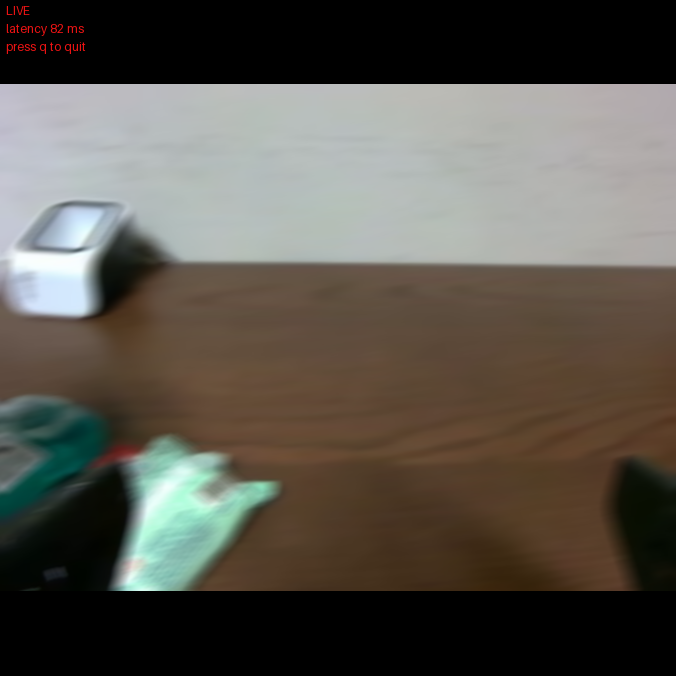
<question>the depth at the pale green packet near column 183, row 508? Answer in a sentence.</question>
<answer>The z-distance from the camera to the pale green packet near column 183, row 508 is 0.256 m.</answer>
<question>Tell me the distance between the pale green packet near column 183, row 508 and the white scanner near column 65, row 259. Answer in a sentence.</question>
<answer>The white scanner near column 65, row 259 lies at a distance from the pale green packet near column 183, row 508 of about 0.321 m.</answer>
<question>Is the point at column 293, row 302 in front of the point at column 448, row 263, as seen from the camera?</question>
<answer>Yes.</answer>
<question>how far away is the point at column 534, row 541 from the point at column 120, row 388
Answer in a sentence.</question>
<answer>The actual distance between the point at column 120, row 388 and the point at column 534, row 541 is close to 0.325 m.</answer>
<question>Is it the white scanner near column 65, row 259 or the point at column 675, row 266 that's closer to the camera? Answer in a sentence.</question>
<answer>Looking at the white scanner near column 65, row 259 and the point at column 675, row 266, the camera sits closer to the white scanner near column 65, row 259.</answer>
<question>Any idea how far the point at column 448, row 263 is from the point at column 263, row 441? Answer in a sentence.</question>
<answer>As the crow flies, the point at column 448, row 263 to the point at column 263, row 441 is 0.375 m.</answer>
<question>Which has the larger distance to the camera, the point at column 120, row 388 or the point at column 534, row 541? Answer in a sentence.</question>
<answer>Of the point at column 120, row 388 and the point at column 534, row 541, the one farther from the camera is the point at column 120, row 388.</answer>
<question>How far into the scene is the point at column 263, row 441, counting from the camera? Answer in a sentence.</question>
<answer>The estimated depth of the point at column 263, row 441 from the camera is 0.336 m.</answer>
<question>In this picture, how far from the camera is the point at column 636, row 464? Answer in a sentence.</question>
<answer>As far as I can tell, the point at column 636, row 464 is 0.085 m from the camera.</answer>
